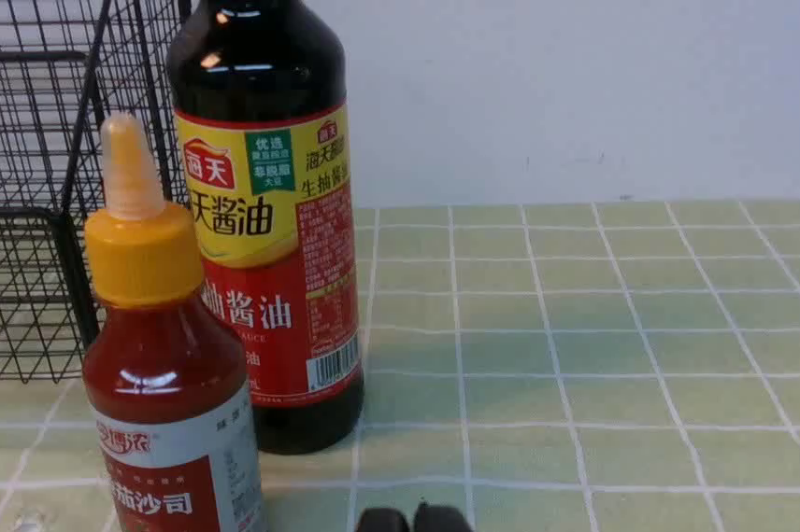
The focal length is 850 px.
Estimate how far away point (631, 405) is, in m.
0.396
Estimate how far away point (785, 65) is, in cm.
52.7
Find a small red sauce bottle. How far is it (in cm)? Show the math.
Position in the image: (164, 365)
Edge pixels: (83, 380), (239, 341)
Size in the image = √((239 − 83)² + (380 − 341)²) = 161 px
True size ≈ 4.8 cm
Distance = focal length × true size / size in the image = 850 × 4.8 / 161 = 25.3 cm
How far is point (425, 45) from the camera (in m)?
0.526
